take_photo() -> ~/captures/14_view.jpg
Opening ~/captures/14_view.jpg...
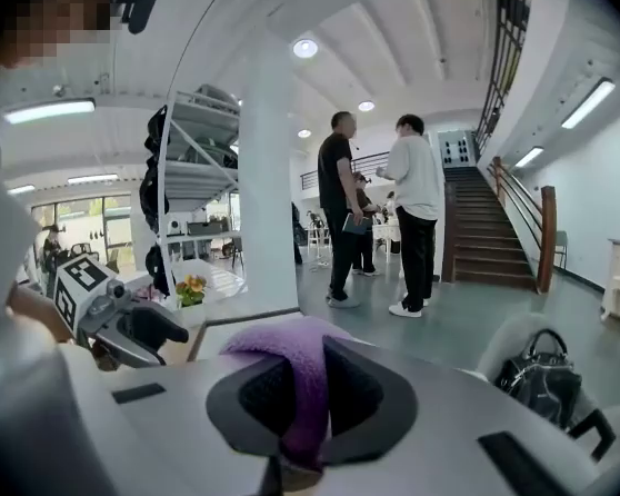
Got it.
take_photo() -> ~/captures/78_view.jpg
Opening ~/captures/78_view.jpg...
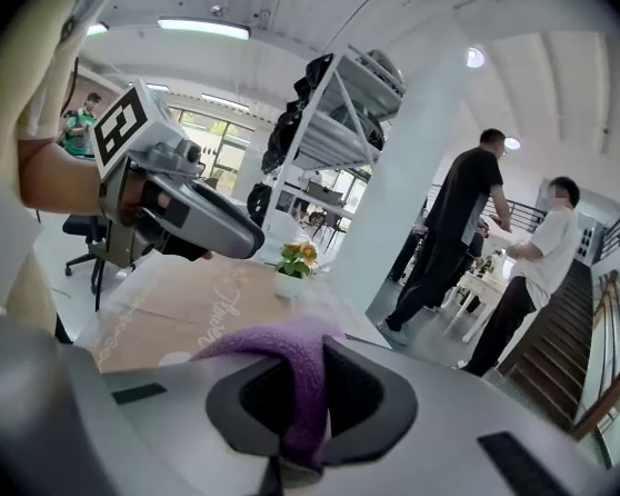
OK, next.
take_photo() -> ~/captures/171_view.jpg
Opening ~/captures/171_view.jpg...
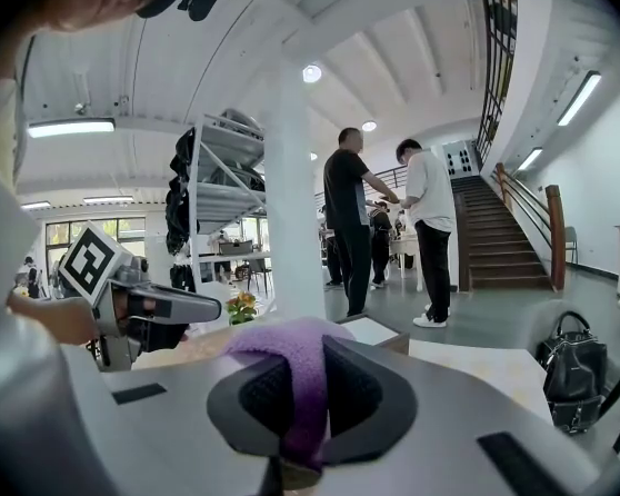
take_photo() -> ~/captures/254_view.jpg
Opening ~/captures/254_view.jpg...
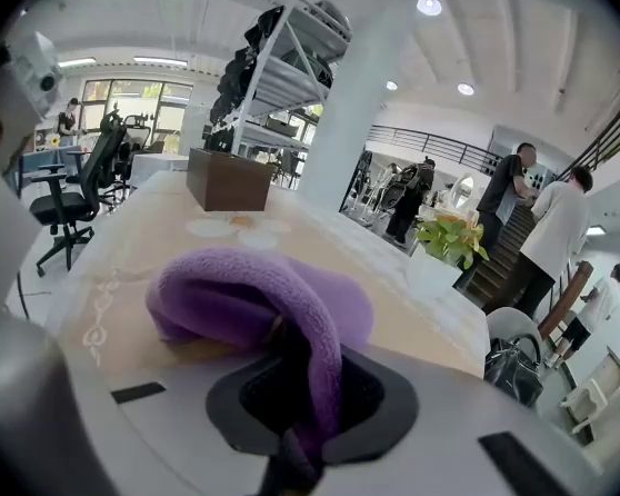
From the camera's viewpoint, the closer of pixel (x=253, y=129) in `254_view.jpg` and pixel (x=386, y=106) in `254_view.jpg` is pixel (x=253, y=129) in `254_view.jpg`.
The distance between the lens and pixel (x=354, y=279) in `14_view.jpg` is 2.27 meters.
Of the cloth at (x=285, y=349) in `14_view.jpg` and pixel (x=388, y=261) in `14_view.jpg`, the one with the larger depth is pixel (x=388, y=261) in `14_view.jpg`.
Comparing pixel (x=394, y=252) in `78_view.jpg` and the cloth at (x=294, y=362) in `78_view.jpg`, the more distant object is pixel (x=394, y=252) in `78_view.jpg`.
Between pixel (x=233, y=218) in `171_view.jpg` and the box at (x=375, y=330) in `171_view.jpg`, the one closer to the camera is the box at (x=375, y=330) in `171_view.jpg`.
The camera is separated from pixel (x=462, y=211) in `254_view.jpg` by 1.97 meters.
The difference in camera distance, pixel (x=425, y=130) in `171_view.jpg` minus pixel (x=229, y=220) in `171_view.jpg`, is 2.70 meters.
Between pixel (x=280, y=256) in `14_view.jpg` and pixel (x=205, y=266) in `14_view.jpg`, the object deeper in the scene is pixel (x=205, y=266) in `14_view.jpg`.
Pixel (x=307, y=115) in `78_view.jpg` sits 0.70 meters from the camera.
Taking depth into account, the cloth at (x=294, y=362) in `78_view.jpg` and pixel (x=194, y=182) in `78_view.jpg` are 0.20 meters apart.
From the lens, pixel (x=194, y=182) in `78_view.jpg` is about 0.16 meters away.
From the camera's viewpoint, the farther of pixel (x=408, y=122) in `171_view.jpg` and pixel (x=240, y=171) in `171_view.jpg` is pixel (x=408, y=122) in `171_view.jpg`.
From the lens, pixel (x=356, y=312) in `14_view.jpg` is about 1.40 meters away.
